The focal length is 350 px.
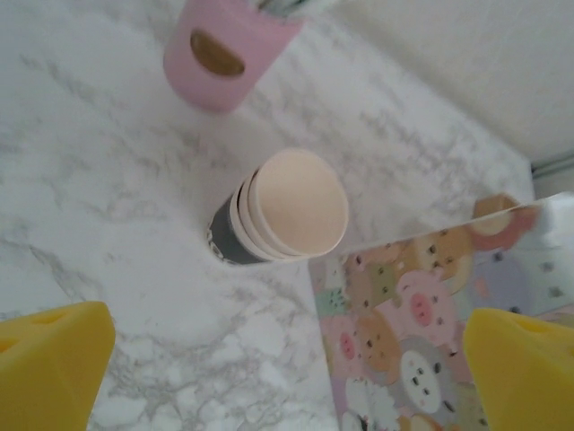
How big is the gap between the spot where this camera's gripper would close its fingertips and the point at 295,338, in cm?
32.4

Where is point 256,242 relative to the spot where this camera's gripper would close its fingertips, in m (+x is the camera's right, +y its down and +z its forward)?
(-0.023, -0.008, 0.175)

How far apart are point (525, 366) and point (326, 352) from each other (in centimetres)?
36.6

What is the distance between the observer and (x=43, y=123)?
32.1 centimetres

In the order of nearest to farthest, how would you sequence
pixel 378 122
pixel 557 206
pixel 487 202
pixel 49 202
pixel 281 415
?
pixel 557 206, pixel 49 202, pixel 281 415, pixel 378 122, pixel 487 202

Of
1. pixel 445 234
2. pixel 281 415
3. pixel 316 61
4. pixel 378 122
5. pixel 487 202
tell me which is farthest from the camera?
pixel 487 202

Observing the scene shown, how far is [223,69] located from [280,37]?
0.066 metres

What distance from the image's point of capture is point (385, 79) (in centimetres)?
63.0

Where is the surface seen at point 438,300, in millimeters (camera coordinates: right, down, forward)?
(121, 69, 278)

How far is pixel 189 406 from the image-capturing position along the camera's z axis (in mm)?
323

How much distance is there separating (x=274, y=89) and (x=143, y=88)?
177 millimetres

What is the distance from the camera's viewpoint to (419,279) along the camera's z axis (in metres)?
0.294

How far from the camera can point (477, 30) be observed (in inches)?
23.69

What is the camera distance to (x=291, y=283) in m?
0.416

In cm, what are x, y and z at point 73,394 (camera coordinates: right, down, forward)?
(-4.9, 4.2, 8.0)

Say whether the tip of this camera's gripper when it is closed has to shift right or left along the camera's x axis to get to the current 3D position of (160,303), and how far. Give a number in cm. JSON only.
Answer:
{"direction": "left", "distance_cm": 12.1}

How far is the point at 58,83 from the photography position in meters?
0.337

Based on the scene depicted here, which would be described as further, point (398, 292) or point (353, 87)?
point (353, 87)

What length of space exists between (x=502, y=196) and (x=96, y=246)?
0.657 m

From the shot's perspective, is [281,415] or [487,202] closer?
[281,415]

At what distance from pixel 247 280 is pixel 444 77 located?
0.597m

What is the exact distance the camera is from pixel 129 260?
329mm

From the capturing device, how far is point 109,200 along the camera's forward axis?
334mm

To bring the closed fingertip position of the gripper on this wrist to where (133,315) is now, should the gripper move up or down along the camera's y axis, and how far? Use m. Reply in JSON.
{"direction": "down", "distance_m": 0.063}

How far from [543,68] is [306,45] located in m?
0.462

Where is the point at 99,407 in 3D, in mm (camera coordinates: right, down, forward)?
(-154, 160, 287)

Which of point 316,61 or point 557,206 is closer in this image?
point 557,206
